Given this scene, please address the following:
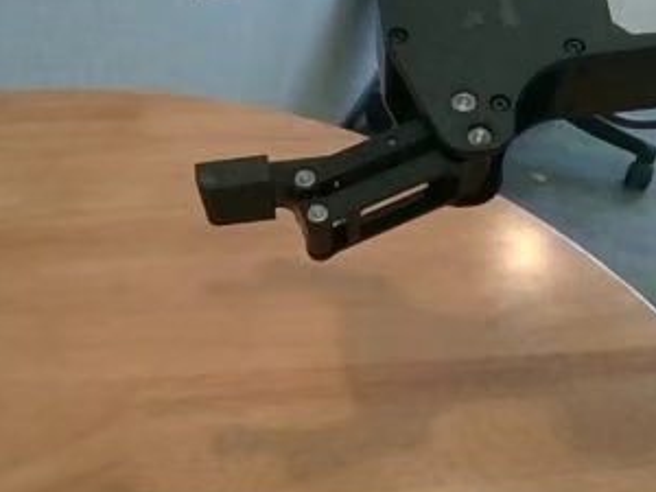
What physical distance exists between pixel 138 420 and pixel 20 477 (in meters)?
0.048

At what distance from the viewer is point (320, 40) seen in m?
1.570

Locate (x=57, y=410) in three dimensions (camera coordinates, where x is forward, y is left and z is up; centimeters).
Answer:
(31.6, 10.3, -6.2)

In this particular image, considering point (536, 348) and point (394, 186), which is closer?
point (394, 186)

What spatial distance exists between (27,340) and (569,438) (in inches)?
8.61

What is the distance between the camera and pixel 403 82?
217 mm

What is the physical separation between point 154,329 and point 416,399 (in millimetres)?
112

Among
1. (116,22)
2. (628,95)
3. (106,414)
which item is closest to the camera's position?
(628,95)

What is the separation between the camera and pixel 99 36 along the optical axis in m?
0.853

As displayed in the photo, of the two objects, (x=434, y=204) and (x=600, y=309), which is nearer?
(x=434, y=204)

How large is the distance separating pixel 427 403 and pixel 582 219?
1.559 m

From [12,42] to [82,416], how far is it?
1.645 ft

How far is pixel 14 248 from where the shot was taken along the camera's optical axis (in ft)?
1.273

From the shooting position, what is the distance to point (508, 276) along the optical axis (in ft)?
1.307

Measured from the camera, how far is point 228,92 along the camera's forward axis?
122.0 cm

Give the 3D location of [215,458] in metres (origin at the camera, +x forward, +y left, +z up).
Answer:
(0.304, 0.041, -0.077)

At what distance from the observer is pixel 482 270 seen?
401 millimetres

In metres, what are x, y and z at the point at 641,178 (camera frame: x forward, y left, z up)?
(1.886, -0.659, 0.137)

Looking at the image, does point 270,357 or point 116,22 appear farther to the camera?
point 116,22

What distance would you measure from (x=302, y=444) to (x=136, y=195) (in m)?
0.174

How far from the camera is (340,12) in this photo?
1.648m

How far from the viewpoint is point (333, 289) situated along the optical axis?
0.383 metres

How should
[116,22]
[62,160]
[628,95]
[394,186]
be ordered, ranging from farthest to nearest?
[116,22], [62,160], [628,95], [394,186]
